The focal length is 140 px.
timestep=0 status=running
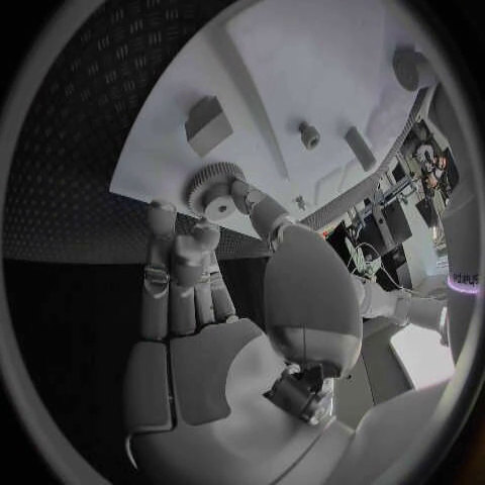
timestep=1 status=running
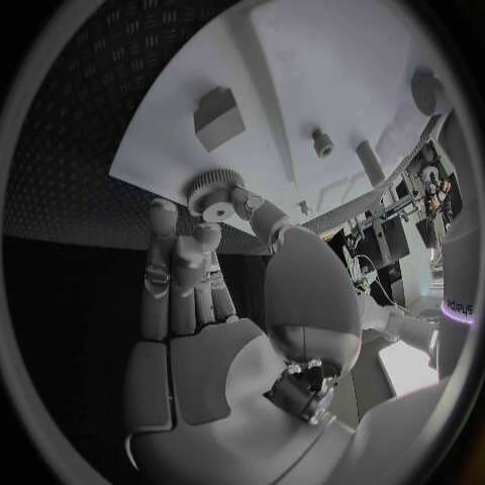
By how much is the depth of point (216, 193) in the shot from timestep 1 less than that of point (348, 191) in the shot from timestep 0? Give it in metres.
0.207 meters
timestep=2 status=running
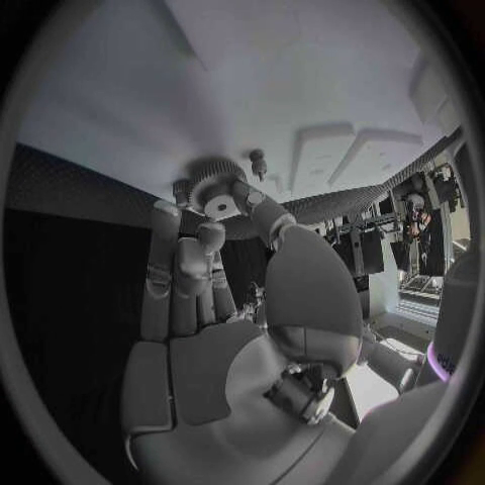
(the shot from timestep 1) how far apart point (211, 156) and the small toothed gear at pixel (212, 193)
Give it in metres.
0.027 meters
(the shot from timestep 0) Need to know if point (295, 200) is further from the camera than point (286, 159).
yes
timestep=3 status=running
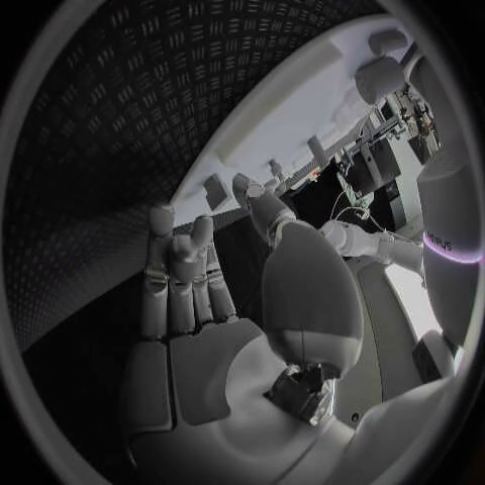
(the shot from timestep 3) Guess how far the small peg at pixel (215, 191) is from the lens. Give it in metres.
0.114 meters
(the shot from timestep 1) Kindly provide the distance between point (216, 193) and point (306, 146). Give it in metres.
0.081 meters
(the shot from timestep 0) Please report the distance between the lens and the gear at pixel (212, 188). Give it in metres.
0.113 meters
